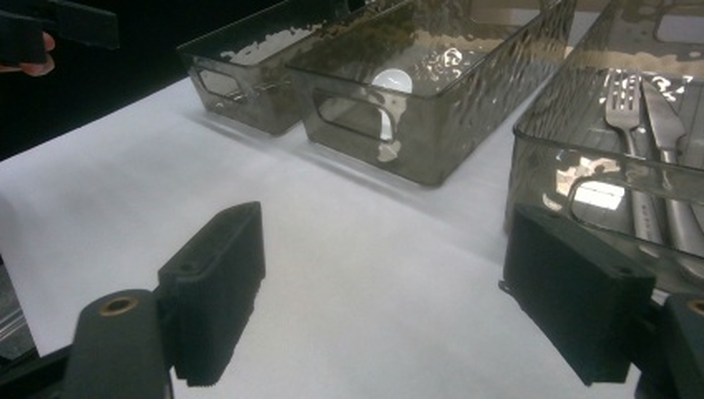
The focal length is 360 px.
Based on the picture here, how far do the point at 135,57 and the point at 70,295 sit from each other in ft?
1.644

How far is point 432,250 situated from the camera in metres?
0.235

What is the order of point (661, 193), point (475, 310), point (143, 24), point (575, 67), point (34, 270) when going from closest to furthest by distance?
point (661, 193)
point (475, 310)
point (575, 67)
point (34, 270)
point (143, 24)

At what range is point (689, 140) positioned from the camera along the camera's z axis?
26.9 centimetres

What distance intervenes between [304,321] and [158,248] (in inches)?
5.69

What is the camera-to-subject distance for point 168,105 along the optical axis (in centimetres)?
48.3

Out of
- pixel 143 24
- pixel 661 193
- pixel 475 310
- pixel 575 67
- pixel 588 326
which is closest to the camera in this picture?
pixel 588 326

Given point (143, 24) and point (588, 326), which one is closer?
point (588, 326)

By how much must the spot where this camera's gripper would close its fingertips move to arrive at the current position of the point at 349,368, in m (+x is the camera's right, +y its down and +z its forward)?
(-0.010, 0.081, 0.075)

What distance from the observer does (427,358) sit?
185 millimetres

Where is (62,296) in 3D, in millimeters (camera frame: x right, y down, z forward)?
(-209, 70, 258)

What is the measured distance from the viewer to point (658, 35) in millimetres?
326

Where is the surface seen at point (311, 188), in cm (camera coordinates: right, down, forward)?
(-3.4, -0.9, 30.3)

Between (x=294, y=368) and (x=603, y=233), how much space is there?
17.7 centimetres

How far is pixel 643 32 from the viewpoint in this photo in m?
0.330

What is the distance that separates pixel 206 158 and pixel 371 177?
0.586 feet

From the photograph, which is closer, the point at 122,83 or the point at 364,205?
the point at 364,205

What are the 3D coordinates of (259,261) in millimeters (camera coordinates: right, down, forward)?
(-23, 16, 92)

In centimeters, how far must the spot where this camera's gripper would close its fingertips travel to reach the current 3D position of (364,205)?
16.5

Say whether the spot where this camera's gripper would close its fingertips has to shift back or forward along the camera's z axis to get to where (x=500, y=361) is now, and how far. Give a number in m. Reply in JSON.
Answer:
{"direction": "forward", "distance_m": 0.065}

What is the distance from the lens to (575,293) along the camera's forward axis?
0.243 feet

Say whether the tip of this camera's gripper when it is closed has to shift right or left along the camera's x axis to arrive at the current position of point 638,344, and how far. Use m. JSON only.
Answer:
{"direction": "right", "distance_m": 0.044}

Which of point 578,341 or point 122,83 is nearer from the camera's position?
point 578,341

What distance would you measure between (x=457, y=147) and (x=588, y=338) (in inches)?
8.42

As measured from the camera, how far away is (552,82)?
0.216 metres

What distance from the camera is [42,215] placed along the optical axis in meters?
0.340

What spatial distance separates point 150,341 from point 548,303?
80mm
